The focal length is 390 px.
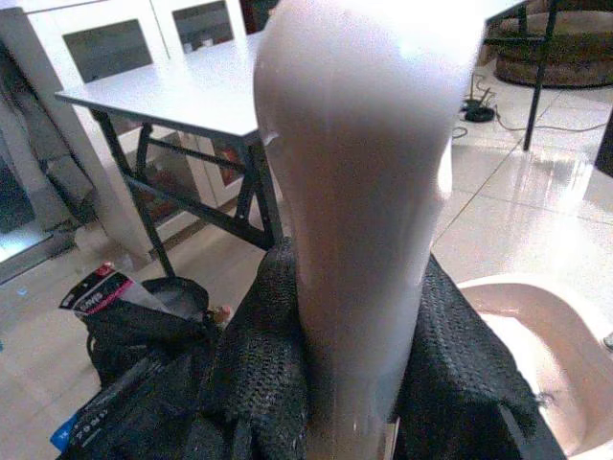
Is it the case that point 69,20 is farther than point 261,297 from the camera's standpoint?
Yes

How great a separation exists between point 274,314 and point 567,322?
0.56 m

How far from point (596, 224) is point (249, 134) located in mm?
1225

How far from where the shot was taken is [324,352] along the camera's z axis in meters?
0.06

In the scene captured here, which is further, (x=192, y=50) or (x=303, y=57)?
(x=192, y=50)

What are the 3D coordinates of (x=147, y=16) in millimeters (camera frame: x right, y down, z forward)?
(-487, -639, 1157)

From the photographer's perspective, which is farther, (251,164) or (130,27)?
(130,27)

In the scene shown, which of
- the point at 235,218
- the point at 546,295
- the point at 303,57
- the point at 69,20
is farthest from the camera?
the point at 69,20

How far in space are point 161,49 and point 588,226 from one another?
4.755ft

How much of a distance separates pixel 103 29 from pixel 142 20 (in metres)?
0.12

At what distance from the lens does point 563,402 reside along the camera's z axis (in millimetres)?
493

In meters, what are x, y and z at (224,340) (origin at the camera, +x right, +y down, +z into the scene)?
(-0.014, 0.018, 0.065)

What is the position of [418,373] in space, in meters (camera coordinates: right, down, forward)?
(0.017, 0.022, 0.061)

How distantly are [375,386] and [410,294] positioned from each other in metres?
0.02

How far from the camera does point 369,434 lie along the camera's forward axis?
72 mm

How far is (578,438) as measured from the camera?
46.4cm

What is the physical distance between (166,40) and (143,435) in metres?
1.11

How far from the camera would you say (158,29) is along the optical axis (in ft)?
3.90

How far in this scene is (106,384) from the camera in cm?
80.1

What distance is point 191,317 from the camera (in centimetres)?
92.7

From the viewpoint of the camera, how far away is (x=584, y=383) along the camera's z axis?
0.47m

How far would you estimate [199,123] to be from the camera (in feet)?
1.76

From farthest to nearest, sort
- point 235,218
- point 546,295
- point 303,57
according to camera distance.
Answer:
point 235,218 → point 546,295 → point 303,57
